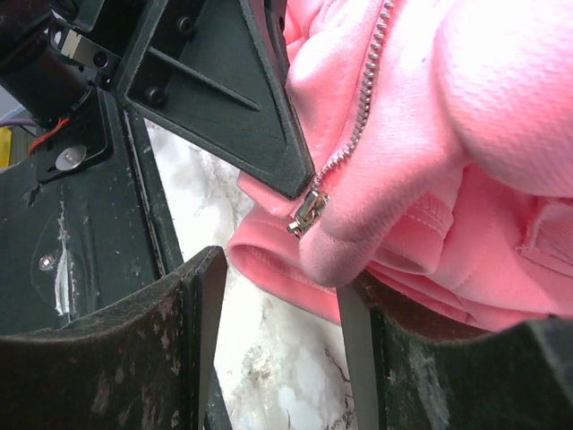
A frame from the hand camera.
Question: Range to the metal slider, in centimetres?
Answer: 12.8

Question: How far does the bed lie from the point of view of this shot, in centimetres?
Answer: No bed in view

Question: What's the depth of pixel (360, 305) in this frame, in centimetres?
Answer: 9.2

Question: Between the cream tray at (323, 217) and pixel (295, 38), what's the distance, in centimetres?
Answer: Not found

